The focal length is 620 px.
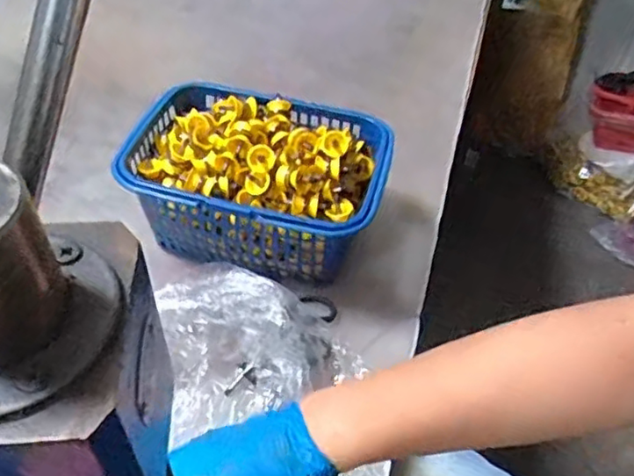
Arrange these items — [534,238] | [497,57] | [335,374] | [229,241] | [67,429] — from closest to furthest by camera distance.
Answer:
[67,429], [335,374], [229,241], [497,57], [534,238]

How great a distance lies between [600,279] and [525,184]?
0.988ft

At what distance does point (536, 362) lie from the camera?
1.132ft

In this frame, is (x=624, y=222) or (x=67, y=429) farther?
(x=624, y=222)

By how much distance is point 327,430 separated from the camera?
35.0cm

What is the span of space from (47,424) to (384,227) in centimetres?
58.1

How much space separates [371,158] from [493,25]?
2.771 feet

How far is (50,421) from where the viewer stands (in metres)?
0.14

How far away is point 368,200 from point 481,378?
229 mm

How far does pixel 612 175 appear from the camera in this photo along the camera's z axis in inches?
61.28

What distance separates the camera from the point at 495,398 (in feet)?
1.14

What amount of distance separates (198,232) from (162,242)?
2.53 inches

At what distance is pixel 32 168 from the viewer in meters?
0.18

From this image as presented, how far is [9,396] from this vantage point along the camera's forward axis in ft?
0.46

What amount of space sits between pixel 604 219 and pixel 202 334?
4.369 feet

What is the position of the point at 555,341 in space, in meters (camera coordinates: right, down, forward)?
(0.134, 0.058, 0.348)

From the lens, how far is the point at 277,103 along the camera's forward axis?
0.63m

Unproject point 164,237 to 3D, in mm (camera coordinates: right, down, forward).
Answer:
(-152, 0, 616)

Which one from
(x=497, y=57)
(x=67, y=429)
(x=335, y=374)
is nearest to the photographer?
(x=67, y=429)

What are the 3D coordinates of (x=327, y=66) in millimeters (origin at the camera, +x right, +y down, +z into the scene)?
(16, -256, 920)

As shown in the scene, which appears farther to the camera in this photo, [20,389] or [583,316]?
[583,316]

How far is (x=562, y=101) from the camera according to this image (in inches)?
61.00

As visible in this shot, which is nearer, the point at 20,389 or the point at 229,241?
the point at 20,389
